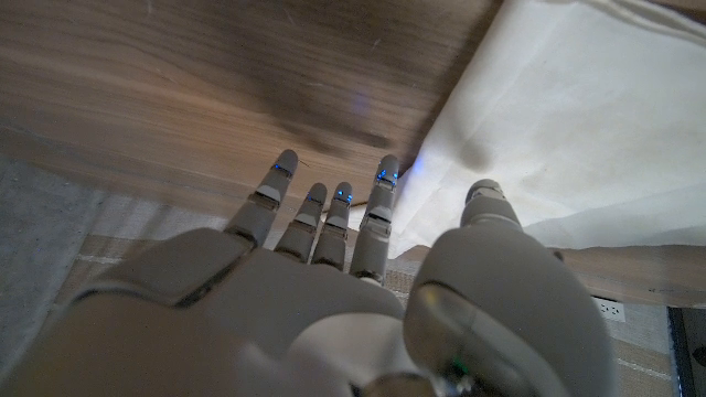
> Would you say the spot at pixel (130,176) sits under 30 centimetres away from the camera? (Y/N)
N
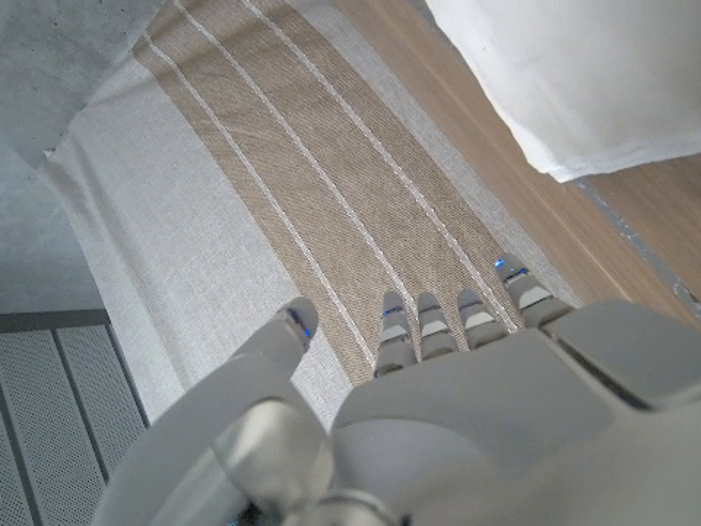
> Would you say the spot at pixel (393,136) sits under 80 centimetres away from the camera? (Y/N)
Y
